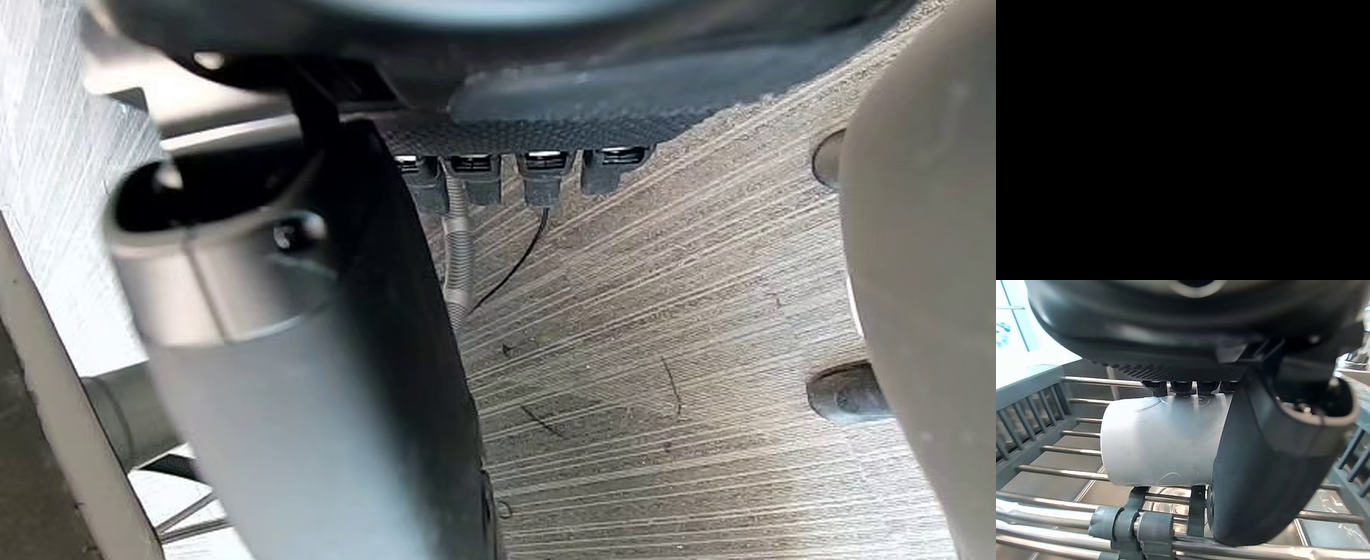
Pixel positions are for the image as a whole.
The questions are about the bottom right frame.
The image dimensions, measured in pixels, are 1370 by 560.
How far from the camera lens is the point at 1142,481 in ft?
0.33

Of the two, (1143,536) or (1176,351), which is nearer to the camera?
(1176,351)

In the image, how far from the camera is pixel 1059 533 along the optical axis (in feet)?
0.33

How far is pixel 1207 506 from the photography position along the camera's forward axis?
0.325ft

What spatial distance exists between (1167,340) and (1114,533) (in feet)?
0.31

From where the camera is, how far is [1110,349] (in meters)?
0.05

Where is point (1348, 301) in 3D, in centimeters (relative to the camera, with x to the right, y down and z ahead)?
(3.4, -2.8, 3.7)

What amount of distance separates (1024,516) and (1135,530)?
7.3cm

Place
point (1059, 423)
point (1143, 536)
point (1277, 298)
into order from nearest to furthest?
1. point (1277, 298)
2. point (1143, 536)
3. point (1059, 423)

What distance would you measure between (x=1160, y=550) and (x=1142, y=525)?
0.051 ft

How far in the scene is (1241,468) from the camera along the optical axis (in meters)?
0.06

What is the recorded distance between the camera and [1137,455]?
0.309 feet

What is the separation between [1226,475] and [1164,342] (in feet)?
0.17

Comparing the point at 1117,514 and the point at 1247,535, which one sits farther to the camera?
the point at 1117,514

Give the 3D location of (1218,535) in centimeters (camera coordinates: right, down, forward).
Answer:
(1.3, 5.2, 8.4)

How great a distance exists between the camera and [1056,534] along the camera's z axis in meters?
0.10

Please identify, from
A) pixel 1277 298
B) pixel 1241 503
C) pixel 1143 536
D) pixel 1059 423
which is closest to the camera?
pixel 1277 298

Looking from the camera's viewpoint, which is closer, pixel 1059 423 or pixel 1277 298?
pixel 1277 298

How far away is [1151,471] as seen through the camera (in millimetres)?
98

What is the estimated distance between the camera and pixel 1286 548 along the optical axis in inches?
3.77

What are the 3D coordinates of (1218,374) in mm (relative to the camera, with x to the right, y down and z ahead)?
(10, -20, 65)

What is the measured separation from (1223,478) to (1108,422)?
68 millimetres

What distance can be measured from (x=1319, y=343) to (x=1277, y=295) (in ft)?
0.06
